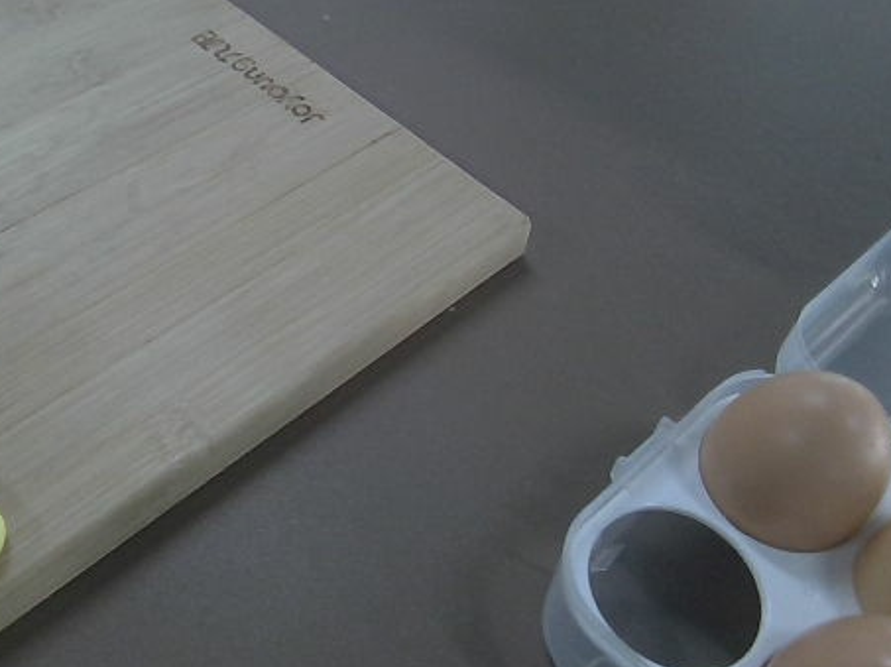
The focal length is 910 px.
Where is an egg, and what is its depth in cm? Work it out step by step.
Pixel: (795, 463)
Edges: (736, 525), (869, 392)
Span in pixels = sqrt((869 - 736)^2 + (525 - 392)^2) = 188 px
True span ≈ 4.5 cm
Depth = focal length * true span / span in pixels = 910 * 4.5 / 188 = 21.8 cm
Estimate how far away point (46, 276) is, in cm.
28.5
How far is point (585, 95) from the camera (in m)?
0.38
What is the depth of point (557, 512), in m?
0.27
